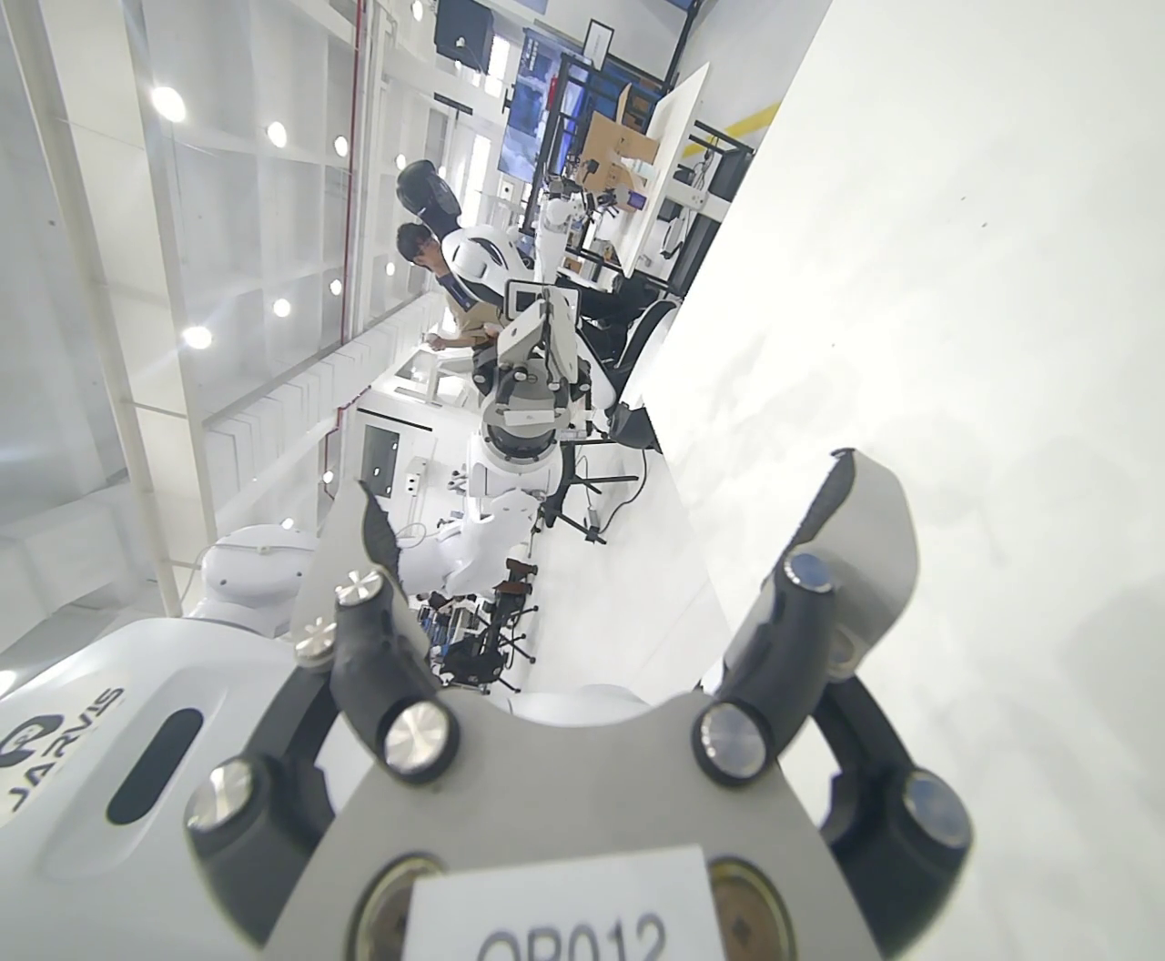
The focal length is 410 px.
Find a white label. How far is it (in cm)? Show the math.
Pixel: (644, 905)
Endpoints: (411, 903), (713, 903)
Apparent size = 713 - 411 = 302 px
Real size: about 3.1 cm
Depth = focal length * real size / apparent size = 410 * 3.1 / 302 = 4.2 cm
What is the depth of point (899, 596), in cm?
7.3
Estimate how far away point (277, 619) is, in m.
0.483
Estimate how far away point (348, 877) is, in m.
0.045
